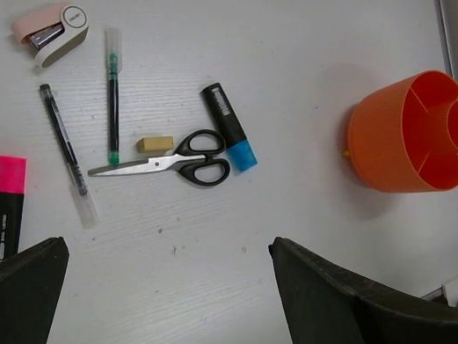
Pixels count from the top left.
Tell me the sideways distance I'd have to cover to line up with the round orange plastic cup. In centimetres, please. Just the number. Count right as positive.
28.6
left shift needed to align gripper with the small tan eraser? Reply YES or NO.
YES.
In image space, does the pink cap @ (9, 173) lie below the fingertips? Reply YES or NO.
NO.
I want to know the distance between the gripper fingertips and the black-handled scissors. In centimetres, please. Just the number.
24.0
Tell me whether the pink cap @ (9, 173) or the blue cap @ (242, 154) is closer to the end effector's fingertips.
pink cap
